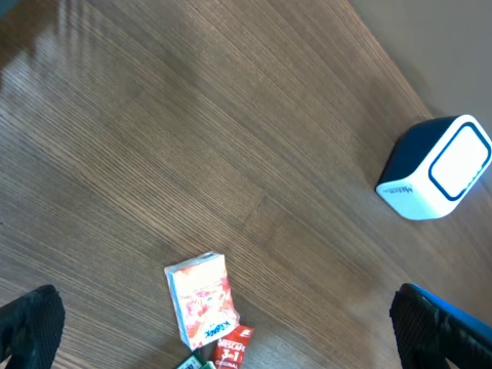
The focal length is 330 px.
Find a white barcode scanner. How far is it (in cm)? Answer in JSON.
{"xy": [441, 157], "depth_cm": 39.2}
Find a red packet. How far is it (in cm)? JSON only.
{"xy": [232, 344], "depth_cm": 33.2}
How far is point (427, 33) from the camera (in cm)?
42.7
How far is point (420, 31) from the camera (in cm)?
43.0
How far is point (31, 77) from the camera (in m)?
0.27
